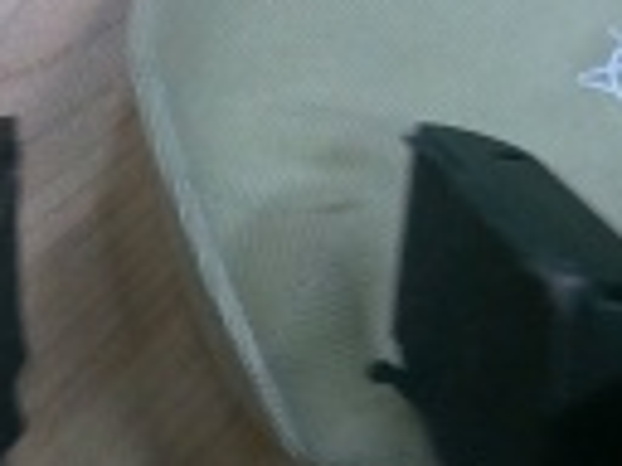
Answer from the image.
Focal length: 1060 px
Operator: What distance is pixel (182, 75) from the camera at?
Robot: 12.0 centimetres
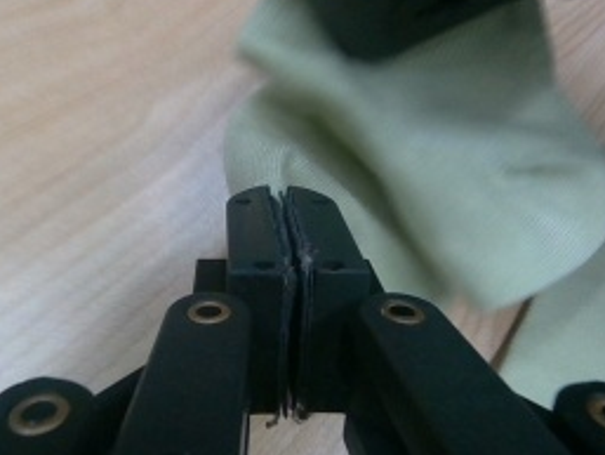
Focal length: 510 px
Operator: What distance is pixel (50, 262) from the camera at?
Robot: 13.3 centimetres
